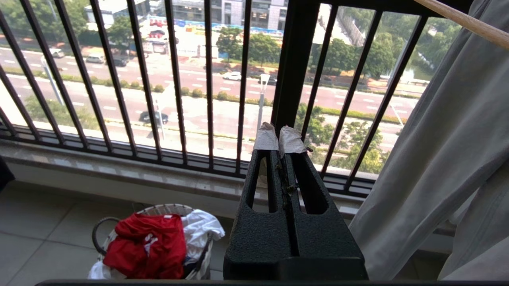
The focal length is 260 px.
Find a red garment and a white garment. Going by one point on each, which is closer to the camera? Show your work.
Red garment: pixel (152, 232), depth ≈ 87.3 cm
White garment: pixel (200, 223), depth ≈ 97.2 cm
Compare the depths: 87.3 < 97.2
Closer to the camera: red garment
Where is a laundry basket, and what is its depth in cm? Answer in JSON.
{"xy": [168, 209], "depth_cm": 105.2}
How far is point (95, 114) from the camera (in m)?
1.14
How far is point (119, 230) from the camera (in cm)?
90.5
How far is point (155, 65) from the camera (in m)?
0.97
